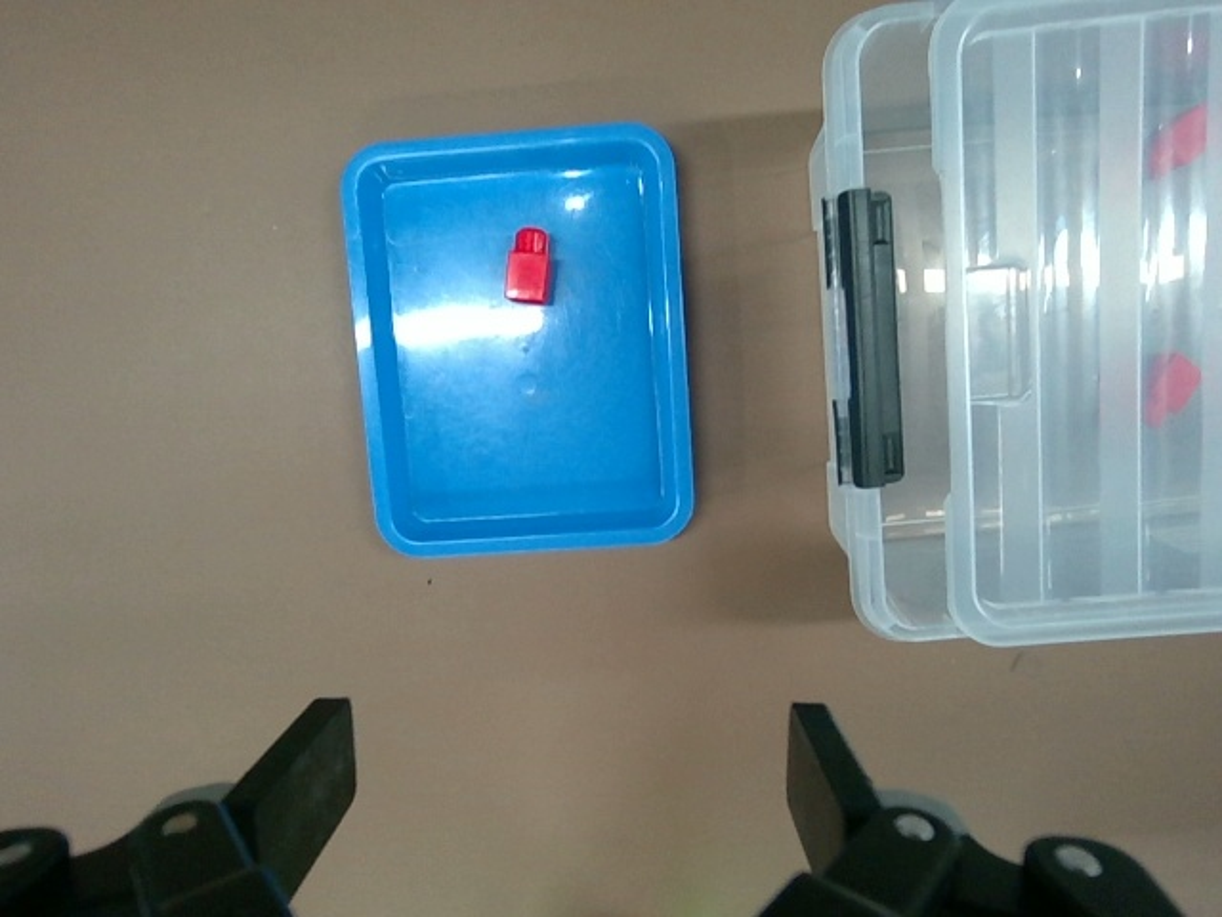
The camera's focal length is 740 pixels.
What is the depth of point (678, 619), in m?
0.65
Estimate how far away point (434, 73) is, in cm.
59.5
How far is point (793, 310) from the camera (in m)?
0.61
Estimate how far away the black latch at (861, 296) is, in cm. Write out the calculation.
Physical span ≈ 17.6 cm
Opposite edges: (856, 189), (872, 487)
Span in the image = √((872 - 856)² + (487 - 189)²) = 298 px
Depth = focal length · physical span / span in the image = 740 · 17.6 / 298 = 43.7 cm
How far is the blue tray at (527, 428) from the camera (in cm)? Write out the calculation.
Physical span ≈ 32.7 cm
Opposite edges: (505, 136), (532, 548)
Span in the image = √((532 - 505)² + (548 - 136)²) = 413 px
Depth = focal length · physical span / span in the image = 740 · 32.7 / 413 = 58.6 cm
